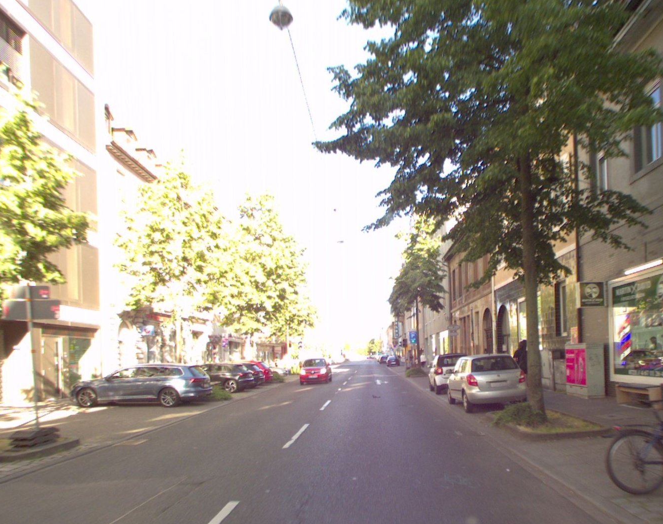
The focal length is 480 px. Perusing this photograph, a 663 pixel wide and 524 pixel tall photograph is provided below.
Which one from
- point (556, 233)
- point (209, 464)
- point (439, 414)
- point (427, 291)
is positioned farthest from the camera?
point (427, 291)

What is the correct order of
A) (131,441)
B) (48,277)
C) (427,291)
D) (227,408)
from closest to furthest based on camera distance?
(131,441) → (48,277) → (227,408) → (427,291)

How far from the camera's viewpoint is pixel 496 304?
961 inches

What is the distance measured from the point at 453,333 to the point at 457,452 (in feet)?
84.7

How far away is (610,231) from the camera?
12997mm

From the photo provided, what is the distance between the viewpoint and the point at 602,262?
13250 mm

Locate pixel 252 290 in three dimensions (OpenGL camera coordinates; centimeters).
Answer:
(-454, -176, -2904)

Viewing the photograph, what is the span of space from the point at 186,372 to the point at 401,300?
2028 centimetres

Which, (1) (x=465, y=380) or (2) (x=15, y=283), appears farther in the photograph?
(1) (x=465, y=380)

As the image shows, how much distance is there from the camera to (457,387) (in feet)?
42.9

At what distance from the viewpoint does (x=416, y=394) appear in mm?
18126

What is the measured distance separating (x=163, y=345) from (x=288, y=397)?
50.3 feet

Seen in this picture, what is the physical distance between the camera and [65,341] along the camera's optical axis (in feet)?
67.1

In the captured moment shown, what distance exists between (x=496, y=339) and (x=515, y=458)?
1834 centimetres

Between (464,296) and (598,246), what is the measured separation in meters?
18.8

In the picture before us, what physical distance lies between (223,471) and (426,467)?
2778 mm

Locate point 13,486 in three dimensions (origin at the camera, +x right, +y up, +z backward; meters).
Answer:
(-4.17, -2.92, -6.23)

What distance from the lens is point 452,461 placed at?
6.43 meters

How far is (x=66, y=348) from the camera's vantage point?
20387 mm

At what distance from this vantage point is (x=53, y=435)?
8948 mm

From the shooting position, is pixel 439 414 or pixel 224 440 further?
pixel 439 414

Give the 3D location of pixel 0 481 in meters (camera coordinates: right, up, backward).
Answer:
(-4.62, -3.04, -6.65)

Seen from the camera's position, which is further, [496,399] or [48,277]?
[496,399]
